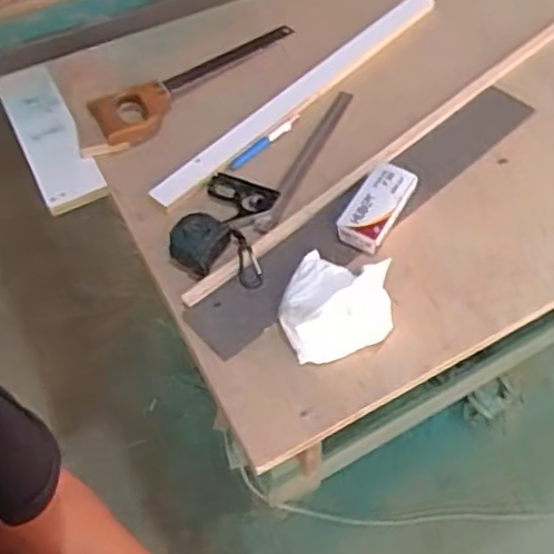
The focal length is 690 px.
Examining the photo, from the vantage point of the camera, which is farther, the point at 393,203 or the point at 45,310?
the point at 45,310

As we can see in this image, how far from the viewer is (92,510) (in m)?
0.487

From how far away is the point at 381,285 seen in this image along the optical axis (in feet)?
2.681

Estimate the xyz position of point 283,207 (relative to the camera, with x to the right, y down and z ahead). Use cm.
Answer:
(0.9, -9.5, 93.7)

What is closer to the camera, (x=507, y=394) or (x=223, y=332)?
(x=223, y=332)

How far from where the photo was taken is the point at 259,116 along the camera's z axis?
3.324ft

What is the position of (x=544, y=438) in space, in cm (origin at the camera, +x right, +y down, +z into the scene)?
(59.4, 35.8, 153.9)

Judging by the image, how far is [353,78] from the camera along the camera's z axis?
1070 millimetres

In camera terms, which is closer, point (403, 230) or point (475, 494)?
point (403, 230)

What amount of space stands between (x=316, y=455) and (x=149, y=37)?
73.6cm

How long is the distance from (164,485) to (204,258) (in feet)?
2.674

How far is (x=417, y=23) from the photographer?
1121mm

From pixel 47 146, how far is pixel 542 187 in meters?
0.722

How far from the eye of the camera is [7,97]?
3.614 feet

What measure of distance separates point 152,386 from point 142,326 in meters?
0.164

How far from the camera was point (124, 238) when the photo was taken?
193.8cm

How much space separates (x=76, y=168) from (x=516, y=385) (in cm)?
109.6

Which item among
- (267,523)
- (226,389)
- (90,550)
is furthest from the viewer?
(267,523)

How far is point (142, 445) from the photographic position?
155.9 cm

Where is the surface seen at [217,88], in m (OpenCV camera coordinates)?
(-0.094, -0.298, 1.084)

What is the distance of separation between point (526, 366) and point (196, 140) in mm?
990

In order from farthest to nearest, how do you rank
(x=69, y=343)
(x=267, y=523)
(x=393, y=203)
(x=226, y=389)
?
(x=69, y=343) > (x=267, y=523) > (x=393, y=203) > (x=226, y=389)

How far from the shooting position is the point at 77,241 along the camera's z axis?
192.7 centimetres
